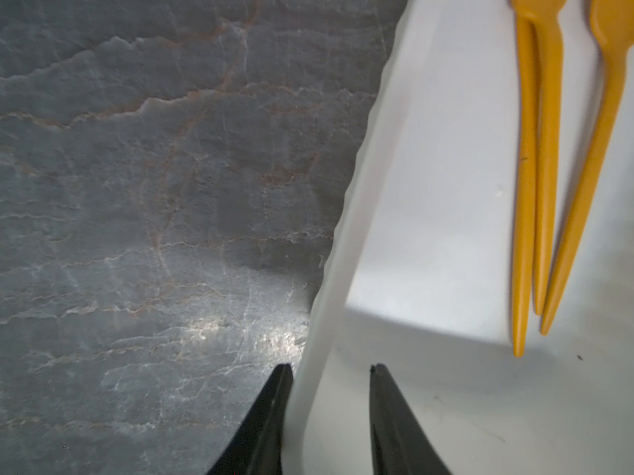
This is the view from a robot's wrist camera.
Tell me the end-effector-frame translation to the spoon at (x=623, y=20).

right by 130 millimetres; up by 112 millimetres; forward by 78 millimetres

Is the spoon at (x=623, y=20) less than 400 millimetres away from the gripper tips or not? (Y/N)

Y

